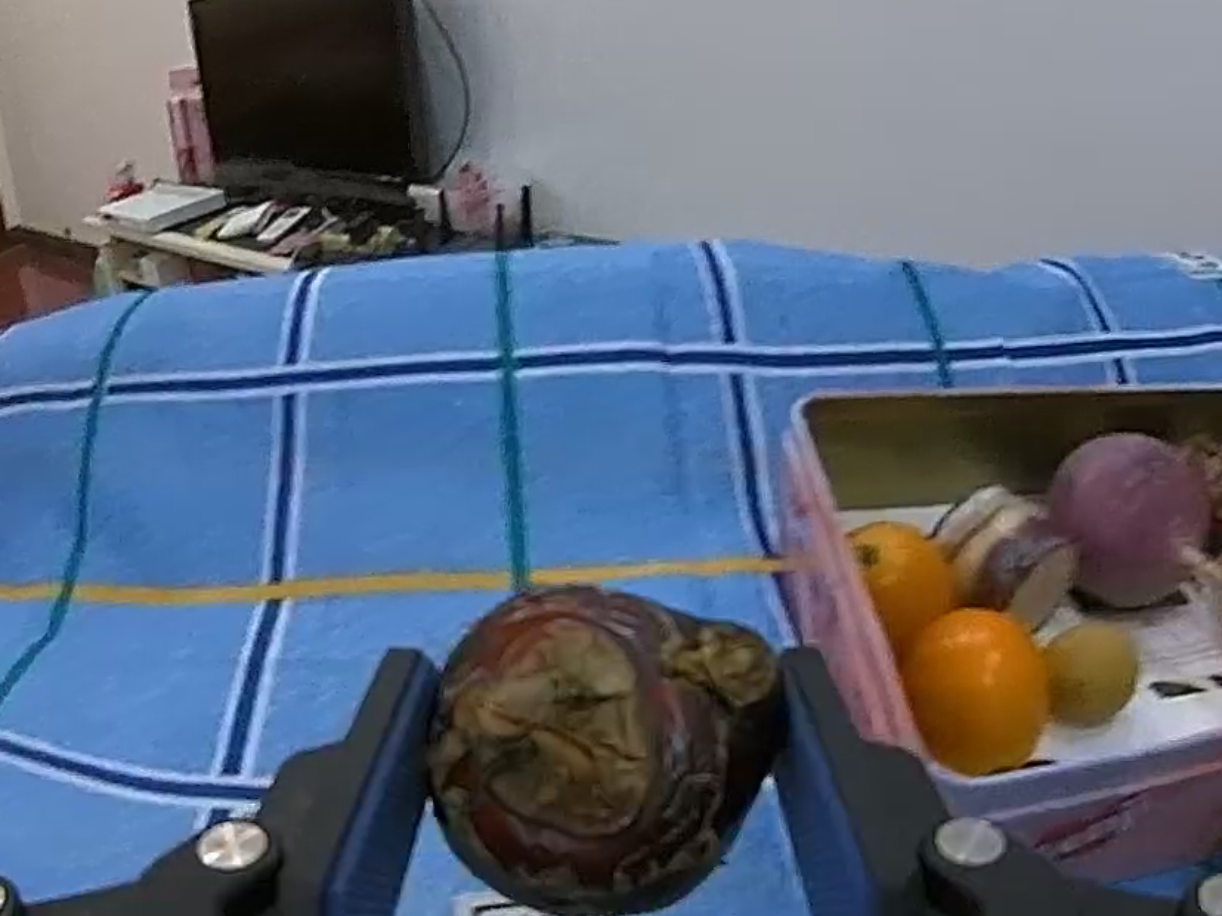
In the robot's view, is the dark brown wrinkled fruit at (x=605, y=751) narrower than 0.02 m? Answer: No.
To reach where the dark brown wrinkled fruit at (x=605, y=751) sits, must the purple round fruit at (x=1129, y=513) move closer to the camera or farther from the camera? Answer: Closer.
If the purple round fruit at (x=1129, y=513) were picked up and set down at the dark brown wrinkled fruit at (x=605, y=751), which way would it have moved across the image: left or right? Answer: Left.
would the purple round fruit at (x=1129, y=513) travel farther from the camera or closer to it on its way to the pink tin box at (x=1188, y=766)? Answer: Closer.
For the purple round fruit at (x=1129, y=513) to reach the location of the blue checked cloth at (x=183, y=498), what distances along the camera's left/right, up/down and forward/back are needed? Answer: Left: 0.292 m, up: 0.000 m and forward: 0.070 m.
